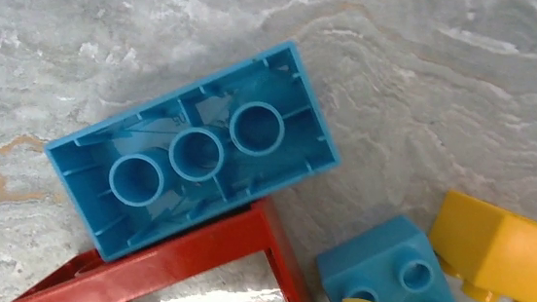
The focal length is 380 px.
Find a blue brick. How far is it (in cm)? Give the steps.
Location: (236, 135)
Opposite edges: (168, 94), (219, 213)
Size in pixels = √((219 - 168)² + (213 - 94)²) = 129 px
True size ≈ 3.1 cm
Distance from the camera = focal length · true size / size in pixels = 380 · 3.1 / 129 = 9.1 cm
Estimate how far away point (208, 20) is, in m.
0.108
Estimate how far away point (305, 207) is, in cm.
11.8
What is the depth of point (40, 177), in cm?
11.2
